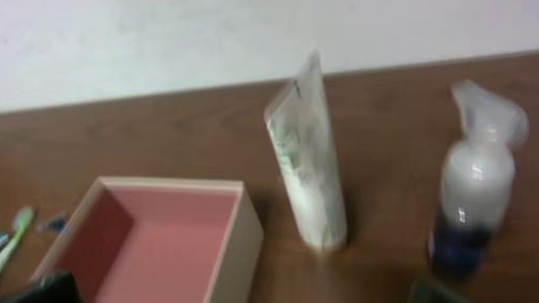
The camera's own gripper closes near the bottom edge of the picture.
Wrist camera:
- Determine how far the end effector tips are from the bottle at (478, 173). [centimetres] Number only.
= 22
